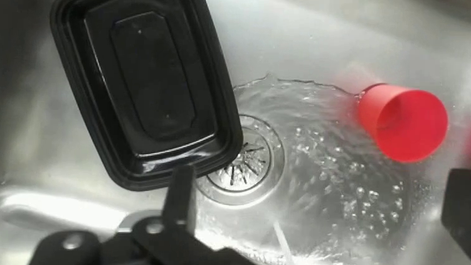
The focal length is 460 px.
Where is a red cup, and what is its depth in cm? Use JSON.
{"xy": [402, 113], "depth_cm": 46.6}
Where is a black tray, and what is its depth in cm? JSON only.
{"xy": [134, 32], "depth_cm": 48.6}
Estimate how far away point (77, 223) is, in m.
0.520
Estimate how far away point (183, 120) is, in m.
0.523
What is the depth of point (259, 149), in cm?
55.2
